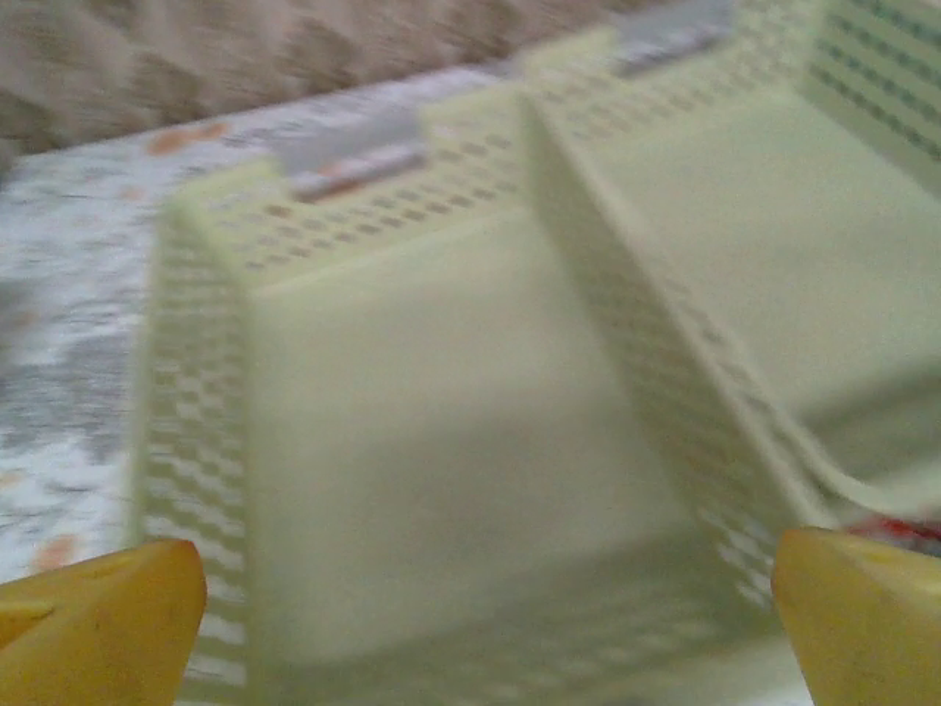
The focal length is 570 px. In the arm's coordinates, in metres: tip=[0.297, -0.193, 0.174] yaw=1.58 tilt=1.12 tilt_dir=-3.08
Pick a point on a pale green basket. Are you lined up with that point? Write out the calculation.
Pale green basket: pixel (321, 334)
Spot straight below the gripper: (532, 697)
Error right in the picture ≈ -0.111 m
Error up in the picture ≈ 0.186 m
Picture right, in the arm's axes = (cos(yaw), sin(yaw)) = (cos(1.58), sin(1.58)) = (-0.009, 1.000)
Picture up, in the arm's axes = (-sin(yaw), cos(yaw)) = (-1.000, -0.009)
Move = error right × picture right + error up × picture up = -0.111 × (-0.009, 1.000) + 0.186 × (-1.000, -0.009) = (-0.185, -0.113) m
Target = tip + move = (0.297, -0.193) + (-0.185, -0.113) = (0.112, -0.306) m
Distance to move = √((-0.185)² + (-0.113)²) = 0.217 m
Lined up (within 0.02 m)? 0.217 ≥ 0.02, so no
